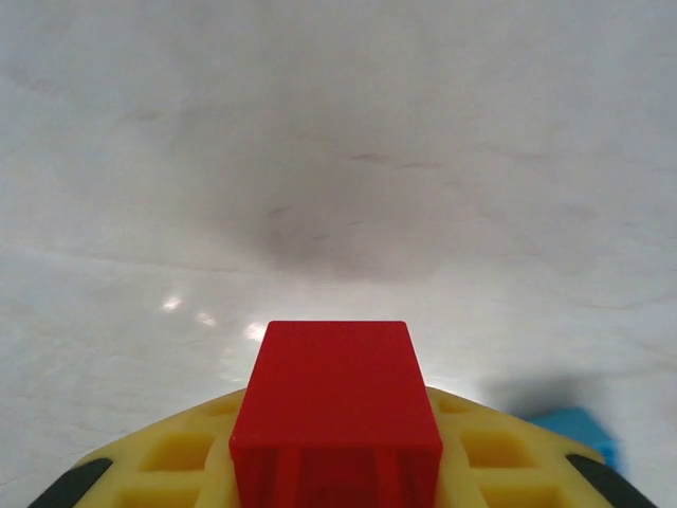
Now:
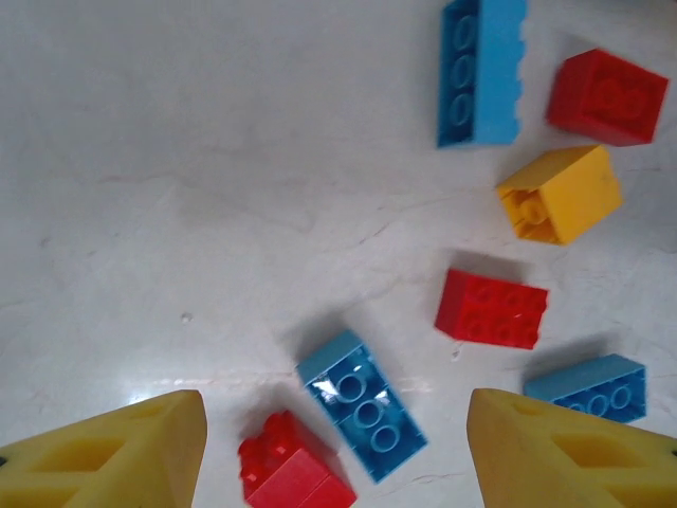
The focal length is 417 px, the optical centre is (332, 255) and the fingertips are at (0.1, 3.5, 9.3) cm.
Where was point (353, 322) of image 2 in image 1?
[589, 399]
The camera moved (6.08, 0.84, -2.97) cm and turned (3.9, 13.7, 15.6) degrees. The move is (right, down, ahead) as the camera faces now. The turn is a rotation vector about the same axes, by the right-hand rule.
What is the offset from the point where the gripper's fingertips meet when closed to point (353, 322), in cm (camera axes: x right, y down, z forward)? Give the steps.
Match in image 1: (589, 399)
Lens distortion: small
With the camera's turn undone = (589, 399) rotated by (-3.9, -13.7, -15.6) degrees = (500, 357)
Shift in x = 500 - 353 = 147 px
Pixels from centre = 500 - 332 = 168 px
Depth = (focal length * move right - pixels from centre * move ahead) / shift = (417 * 6.08 - 168 * (-2.97)) / 147 = (2535.36 - (-498.96)) / 147 = 3034.32 / 147 = 20.6 cm
Right of the camera = (x - centre x) * depth / focal length = (353 - 332) * 20.6 / 417 = 1.0 cm
Down from the camera = (y - centre y) * depth / focal length = (322 - 255) * 20.6 / 417 = 3.3 cm
From the fingertips = (right, down, depth) - fingertips = (1.0, 3.3, 20.6) - (0.1, 3.5, 9.3) = (0.9, -0.2, 11.3) cm
Between the fingers? no
